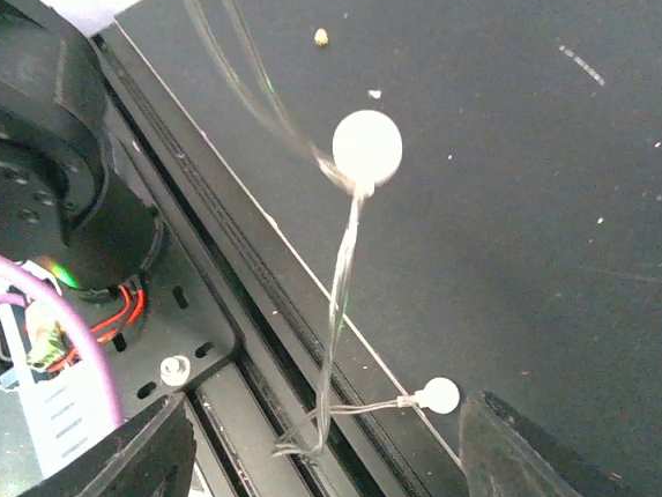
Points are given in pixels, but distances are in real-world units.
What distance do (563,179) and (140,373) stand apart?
251 millimetres

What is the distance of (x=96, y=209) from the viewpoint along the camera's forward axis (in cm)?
20.1

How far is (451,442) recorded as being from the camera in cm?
20.1

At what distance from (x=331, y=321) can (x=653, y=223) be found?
0.17m

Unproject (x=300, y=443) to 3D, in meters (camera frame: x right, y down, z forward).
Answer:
(-0.014, 0.092, 0.210)

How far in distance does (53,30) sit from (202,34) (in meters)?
0.22

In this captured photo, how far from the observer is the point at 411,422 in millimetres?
209

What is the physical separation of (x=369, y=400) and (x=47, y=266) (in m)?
0.17

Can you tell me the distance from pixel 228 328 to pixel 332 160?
0.12m

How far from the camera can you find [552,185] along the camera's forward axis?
0.834 feet

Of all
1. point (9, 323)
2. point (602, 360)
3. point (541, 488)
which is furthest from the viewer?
point (9, 323)

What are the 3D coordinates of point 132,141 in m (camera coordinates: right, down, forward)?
(-0.141, -0.076, 0.316)

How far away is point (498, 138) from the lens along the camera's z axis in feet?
0.90

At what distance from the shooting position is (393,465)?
20.3 centimetres

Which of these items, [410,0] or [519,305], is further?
[410,0]

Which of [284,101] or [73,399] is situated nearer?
[73,399]

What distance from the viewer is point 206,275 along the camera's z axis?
257mm

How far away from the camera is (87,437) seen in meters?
0.22

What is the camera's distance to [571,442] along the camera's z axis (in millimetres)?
194

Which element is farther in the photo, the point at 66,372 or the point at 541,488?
the point at 66,372

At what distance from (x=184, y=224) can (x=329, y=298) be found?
0.342 feet

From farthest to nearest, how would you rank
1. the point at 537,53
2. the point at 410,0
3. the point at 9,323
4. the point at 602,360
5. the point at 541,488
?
1. the point at 410,0
2. the point at 537,53
3. the point at 9,323
4. the point at 602,360
5. the point at 541,488

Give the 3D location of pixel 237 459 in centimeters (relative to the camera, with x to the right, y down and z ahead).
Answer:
(-4.5, 10.1, 21.1)
